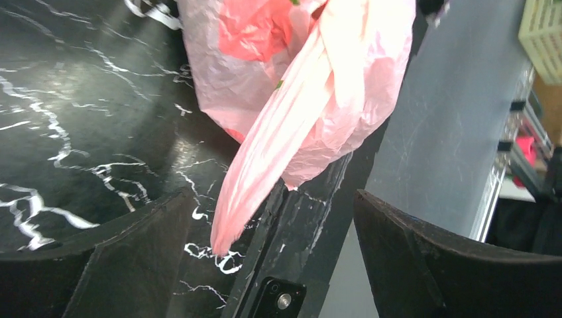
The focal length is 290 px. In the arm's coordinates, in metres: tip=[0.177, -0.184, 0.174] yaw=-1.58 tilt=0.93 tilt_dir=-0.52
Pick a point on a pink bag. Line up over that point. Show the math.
Pink bag: pixel (319, 69)
Spot straight below the gripper: (267, 194)
Error right in the picture: about 0.033 m
Error up in the picture: about 0.069 m
Picture right, in the arm's axes = (cos(yaw), sin(yaw)) = (cos(-1.58), sin(-1.58)) = (-0.009, -1.000)
Picture up, in the arm's axes = (-sin(yaw), cos(yaw)) = (1.000, -0.009)
Move = error right * picture right + error up * picture up = 0.033 * (-0.009, -1.000) + 0.069 * (1.000, -0.009) = (0.069, -0.034) m
Goal = tip + move = (0.177, -0.184) + (0.069, -0.034) = (0.246, -0.218) m
Length of the move = sqrt(0.069^2 + (-0.034)^2) = 0.077 m
Lined up to begin with (within 0.02 m)? 0.077 >= 0.02, so no
